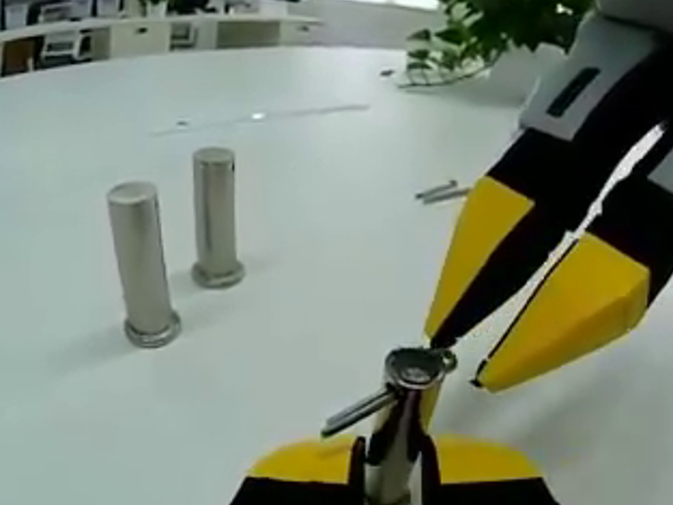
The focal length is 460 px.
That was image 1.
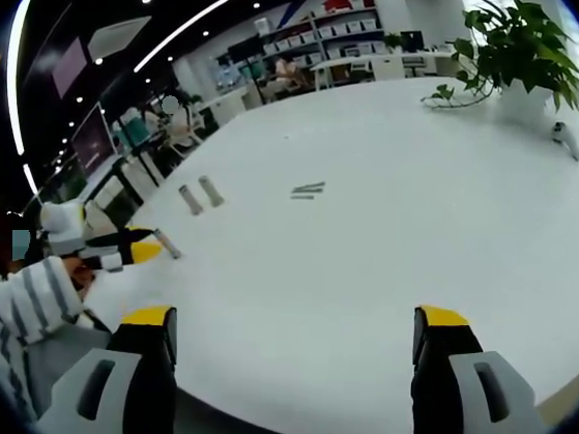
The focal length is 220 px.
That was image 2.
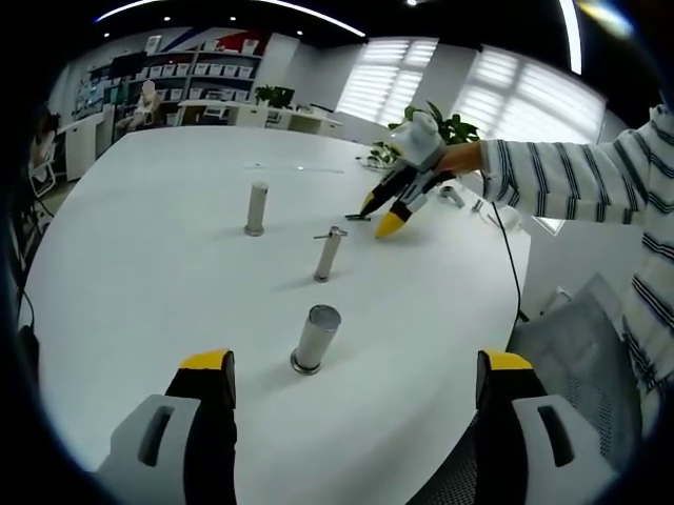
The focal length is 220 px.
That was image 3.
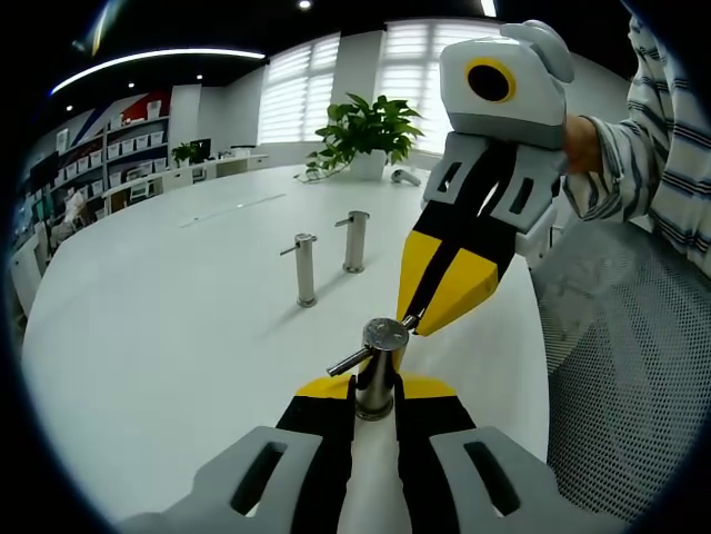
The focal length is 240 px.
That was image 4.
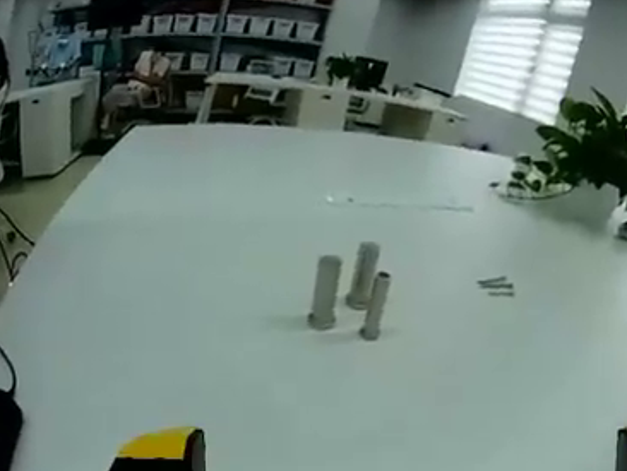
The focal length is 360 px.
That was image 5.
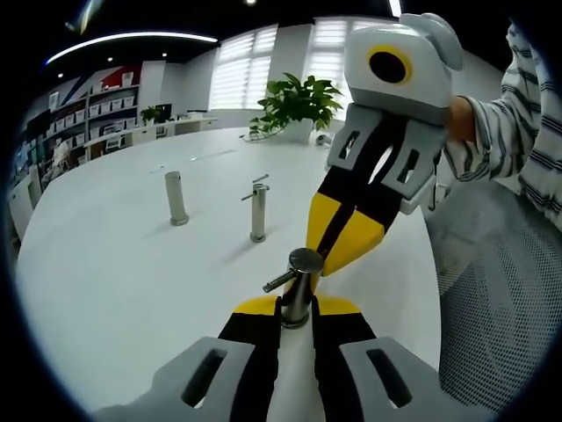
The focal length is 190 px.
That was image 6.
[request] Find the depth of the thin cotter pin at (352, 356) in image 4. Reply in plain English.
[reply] It's 9.3 cm away.
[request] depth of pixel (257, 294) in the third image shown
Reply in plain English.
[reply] It's roughly 19.8 cm from the lens.
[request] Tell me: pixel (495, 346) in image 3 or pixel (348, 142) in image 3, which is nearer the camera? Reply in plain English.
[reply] I'd say pixel (495, 346) in image 3.
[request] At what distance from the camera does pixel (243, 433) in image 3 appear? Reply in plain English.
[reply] Its depth is about 9.9 cm.
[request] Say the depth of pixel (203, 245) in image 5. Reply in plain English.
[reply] Somewhere near 42.3 cm.
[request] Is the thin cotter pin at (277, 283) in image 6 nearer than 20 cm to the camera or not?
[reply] Yes
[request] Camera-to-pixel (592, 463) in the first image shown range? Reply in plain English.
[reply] That's 14.1 cm.
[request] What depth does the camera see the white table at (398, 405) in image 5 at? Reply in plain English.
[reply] About 24.6 cm from the camera.
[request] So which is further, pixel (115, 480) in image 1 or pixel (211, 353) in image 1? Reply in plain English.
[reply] Pixel (211, 353) in image 1, by depth.
